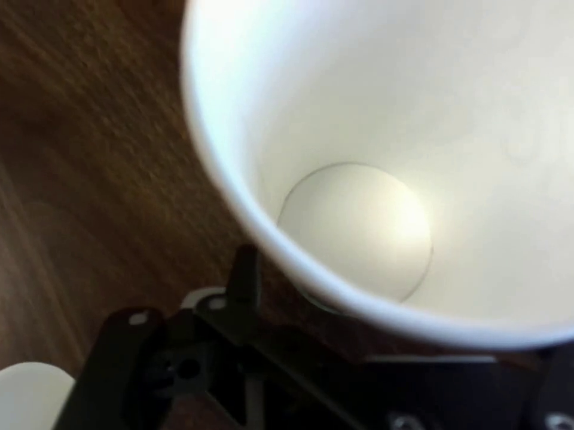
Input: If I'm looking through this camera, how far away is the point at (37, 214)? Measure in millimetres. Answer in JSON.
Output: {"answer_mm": 175}
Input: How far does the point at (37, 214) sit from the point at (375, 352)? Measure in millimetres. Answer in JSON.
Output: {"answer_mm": 142}
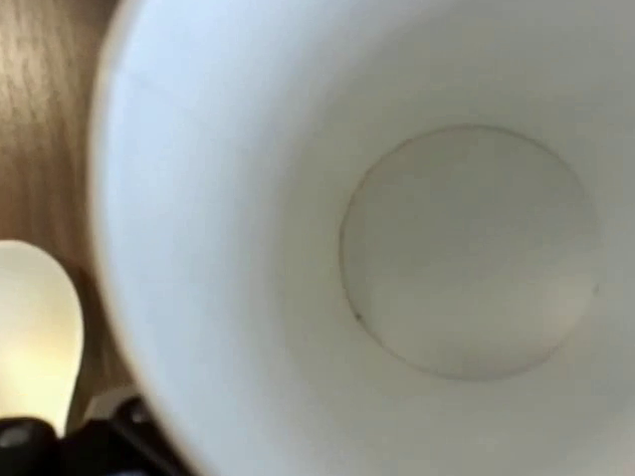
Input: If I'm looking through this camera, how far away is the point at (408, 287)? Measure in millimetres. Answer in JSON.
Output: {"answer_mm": 183}
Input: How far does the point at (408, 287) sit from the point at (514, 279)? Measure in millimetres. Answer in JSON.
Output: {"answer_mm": 25}
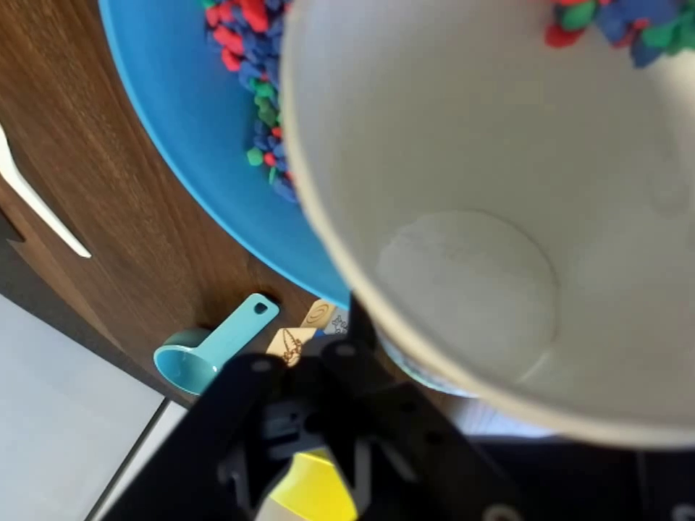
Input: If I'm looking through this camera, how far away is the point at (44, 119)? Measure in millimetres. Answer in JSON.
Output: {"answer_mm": 308}
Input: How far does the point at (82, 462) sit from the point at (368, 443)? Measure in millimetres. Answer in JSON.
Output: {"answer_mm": 1668}
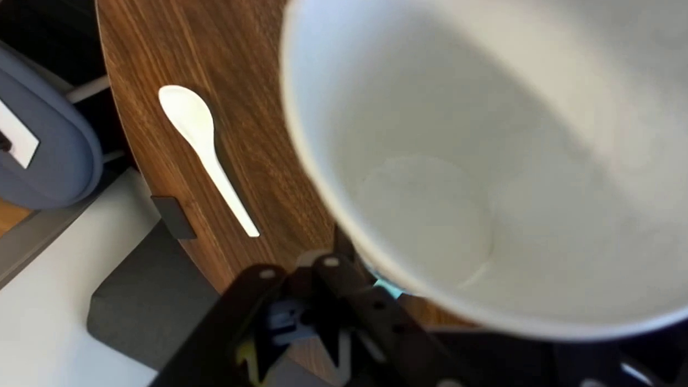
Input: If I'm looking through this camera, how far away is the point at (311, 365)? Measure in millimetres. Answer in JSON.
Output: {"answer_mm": 487}
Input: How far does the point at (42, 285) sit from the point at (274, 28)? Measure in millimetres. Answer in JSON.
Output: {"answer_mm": 1676}
